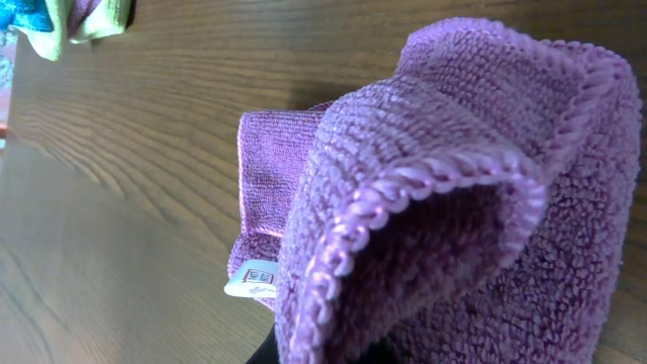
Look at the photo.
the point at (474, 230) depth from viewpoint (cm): 7.0
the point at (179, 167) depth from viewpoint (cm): 26.0
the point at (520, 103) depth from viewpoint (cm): 6.9
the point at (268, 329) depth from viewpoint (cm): 19.5
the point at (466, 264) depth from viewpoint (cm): 7.2
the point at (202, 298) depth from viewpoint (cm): 23.4
